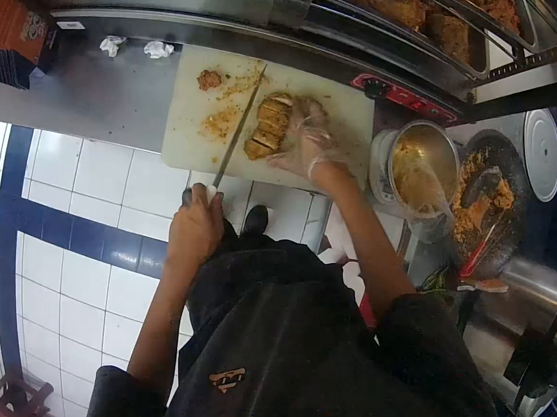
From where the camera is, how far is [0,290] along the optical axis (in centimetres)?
115.6

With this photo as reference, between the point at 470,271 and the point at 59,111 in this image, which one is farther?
the point at 470,271

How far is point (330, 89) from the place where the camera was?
0.54 meters

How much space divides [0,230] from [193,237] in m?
1.61

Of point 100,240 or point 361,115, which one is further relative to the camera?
point 100,240

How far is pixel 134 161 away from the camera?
4.124ft

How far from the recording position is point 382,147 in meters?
0.56

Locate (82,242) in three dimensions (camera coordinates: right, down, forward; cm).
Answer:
(-98.0, 18.2, 124.6)

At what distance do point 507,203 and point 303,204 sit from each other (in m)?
1.01

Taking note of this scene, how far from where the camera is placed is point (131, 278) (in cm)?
132.3

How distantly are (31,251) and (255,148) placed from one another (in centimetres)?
147.9

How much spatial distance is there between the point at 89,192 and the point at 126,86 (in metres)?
1.00

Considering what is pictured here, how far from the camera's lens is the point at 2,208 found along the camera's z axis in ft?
3.66

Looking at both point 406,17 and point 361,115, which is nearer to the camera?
point 406,17

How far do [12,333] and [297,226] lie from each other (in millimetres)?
1957

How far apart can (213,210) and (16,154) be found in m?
1.50

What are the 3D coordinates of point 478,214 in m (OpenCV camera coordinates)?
(0.493, 0.017, 0.598)

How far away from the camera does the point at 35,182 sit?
1.16 meters

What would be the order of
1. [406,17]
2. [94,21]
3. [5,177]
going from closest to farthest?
1. [406,17]
2. [94,21]
3. [5,177]

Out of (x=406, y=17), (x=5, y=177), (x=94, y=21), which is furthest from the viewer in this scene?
(x=5, y=177)

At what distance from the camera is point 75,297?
1.26 meters

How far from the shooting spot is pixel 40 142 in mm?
1154

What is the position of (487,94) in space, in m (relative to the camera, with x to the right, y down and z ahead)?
(0.434, -0.220, 0.451)
